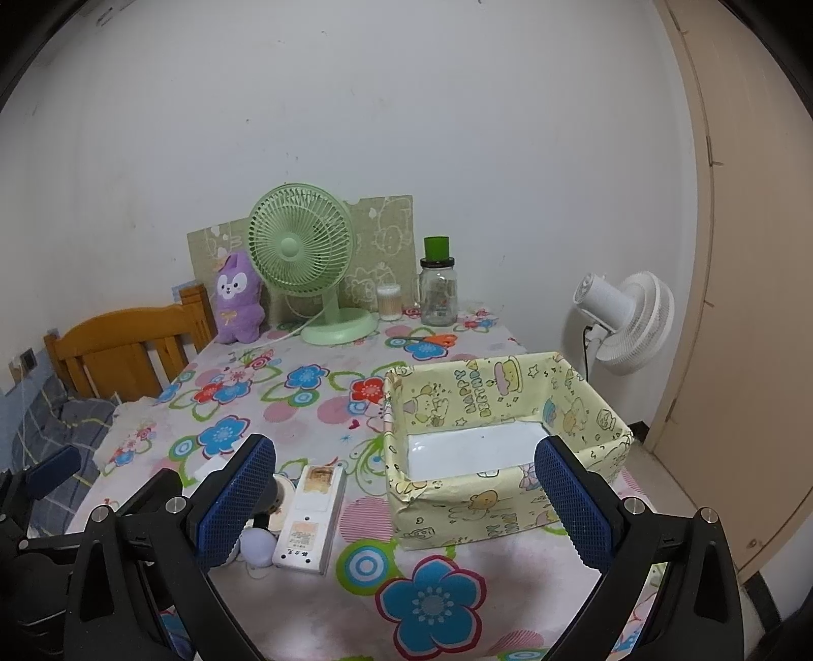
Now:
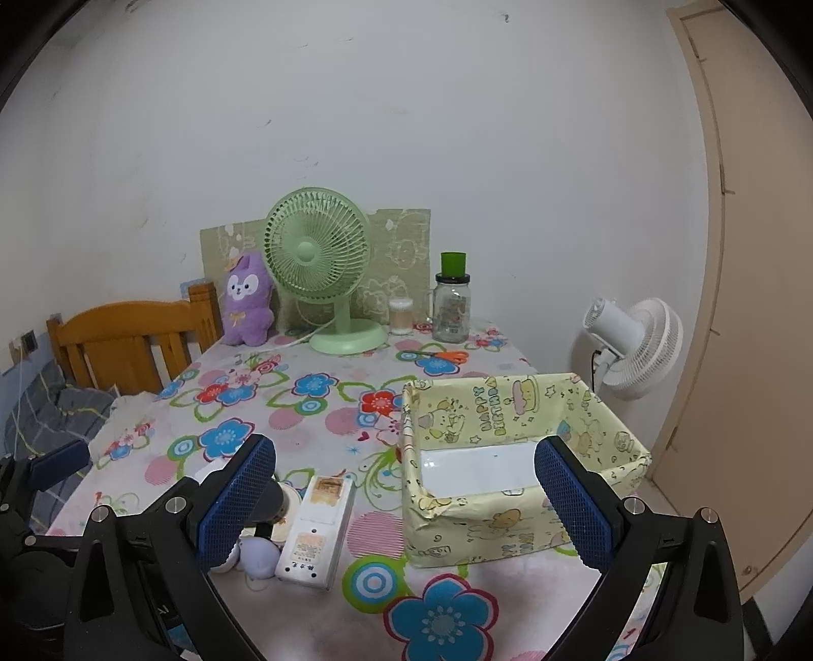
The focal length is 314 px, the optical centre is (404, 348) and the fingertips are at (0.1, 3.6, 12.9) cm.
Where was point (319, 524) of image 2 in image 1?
[312, 512]
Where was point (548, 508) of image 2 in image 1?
[526, 489]
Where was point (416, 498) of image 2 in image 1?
[393, 482]
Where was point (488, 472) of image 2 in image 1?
[475, 454]
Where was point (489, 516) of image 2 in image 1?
[466, 498]
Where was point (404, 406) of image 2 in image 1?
[386, 393]
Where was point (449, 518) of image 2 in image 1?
[427, 501]
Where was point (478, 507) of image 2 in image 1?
[454, 489]
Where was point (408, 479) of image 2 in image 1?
[387, 464]
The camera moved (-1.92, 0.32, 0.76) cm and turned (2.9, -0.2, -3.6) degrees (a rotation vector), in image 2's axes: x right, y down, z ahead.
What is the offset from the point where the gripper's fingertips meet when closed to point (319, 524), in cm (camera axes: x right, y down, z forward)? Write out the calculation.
Match in image 1: (312, 512)
Lens distortion: too large to triangulate
Depth by eye ≈ 23.7 cm
Right of the camera ≈ -7.4 cm
Down from the camera ≈ 15.4 cm
From the fingertips = (right, down, depth) - fingertips = (-7.4, 15.4, 23.7) - (0.1, 3.6, 12.9) = (-7.5, 11.8, 10.8) cm
Would the fingertips close on that exact spot? no
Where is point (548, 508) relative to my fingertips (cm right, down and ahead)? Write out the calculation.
Match in image 1: (526, 489)
Lens distortion: too large to triangulate
Depth by eye ≈ 17.6 cm
Right of the camera ≈ 9.8 cm
Down from the camera ≈ 10.9 cm
From the fingertips = (right, down, depth) - fingertips = (9.8, 10.9, 17.6) - (0.1, 3.6, 12.9) = (9.7, 7.3, 4.7) cm
Would the fingertips close on that exact spot? no
